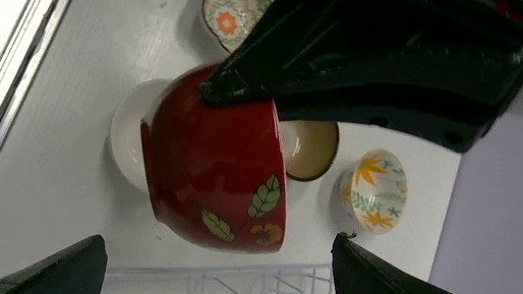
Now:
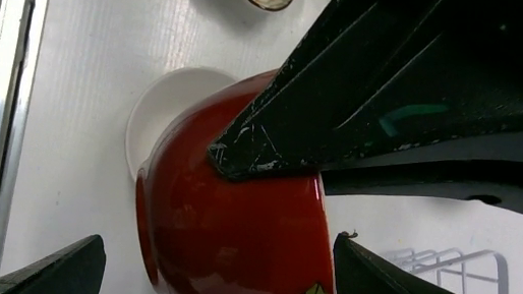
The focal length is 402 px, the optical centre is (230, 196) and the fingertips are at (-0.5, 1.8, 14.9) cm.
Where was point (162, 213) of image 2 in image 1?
[161, 147]
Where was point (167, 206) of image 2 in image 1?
[165, 140]
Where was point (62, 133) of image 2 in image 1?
[56, 108]
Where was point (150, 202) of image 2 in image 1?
[152, 142]
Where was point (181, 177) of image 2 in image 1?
[180, 118]
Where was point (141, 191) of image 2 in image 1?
[147, 133]
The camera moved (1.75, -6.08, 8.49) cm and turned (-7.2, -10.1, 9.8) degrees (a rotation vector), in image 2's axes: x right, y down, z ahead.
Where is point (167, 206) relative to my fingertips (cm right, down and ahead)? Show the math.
Same point in image 1: (165, 140)
Lens distortion: small
Corrected for the turn = (165, 140) rotated by (7.2, 10.1, -9.8) degrees = (222, 95)
Parallax in y = 95 - 206 = -111 px
Pixels from centre = 95 - 196 = -101 px
Depth = (focal length · move down - pixels from centre · move ahead) / parallax = (402 · (-6.08) - (-101) · 8.49) / (-111) = (-2444.16 - (-857.49)) / (-111) = -1586.67 / (-111) = 14.3 cm
Right of the camera = (x - centre x) · depth / focal length = (167 - 230) · 14.3 / 402 = -2.2 cm
Down from the camera = (y - centre y) · depth / focal length = (206 - 196) · 14.3 / 402 = 0.4 cm
Offset = (right, down, depth) - fingertips = (-2.2, 0.4, 14.3) - (-0.5, 1.8, 14.9) = (-1.7, -1.4, -0.6) cm
If I closed now, would that point be between the fingertips? maybe
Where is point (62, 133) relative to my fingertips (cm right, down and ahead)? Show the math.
Same point in image 1: (56, 108)
Lens distortion: small
Corrected for the turn = (56, 108) rotated by (7.2, 10.1, -9.8) degrees = (115, 85)
Parallax in x = 115 - 62 = 53 px
Pixels from centre = 115 - 230 = -115 px
Depth = (focal length · move right - pixels from centre · move ahead) / parallax = (402 · 1.75 - (-115) · 8.49) / 53 = (703.5 - (-976.35)) / 53 = 1679.85 / 53 = 31.7 cm
Right of the camera ≈ -13.4 cm
Down from the camera ≈ -5.0 cm
Offset = (right, down, depth) - fingertips = (-13.4, -5.0, 31.7) - (-0.5, 1.8, 14.9) = (-12.9, -6.8, 16.8) cm
If I closed now, would that point be between the fingertips? no
